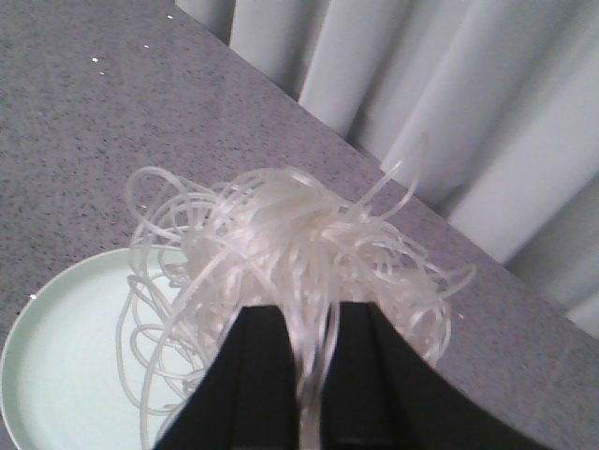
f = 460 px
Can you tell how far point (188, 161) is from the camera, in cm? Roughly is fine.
approx. 49 cm

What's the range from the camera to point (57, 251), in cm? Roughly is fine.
approx. 39 cm

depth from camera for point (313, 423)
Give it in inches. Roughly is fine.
approx. 4 in

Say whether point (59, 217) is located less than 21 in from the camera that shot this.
yes

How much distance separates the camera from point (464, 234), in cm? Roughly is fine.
approx. 54 cm

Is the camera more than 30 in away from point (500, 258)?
no

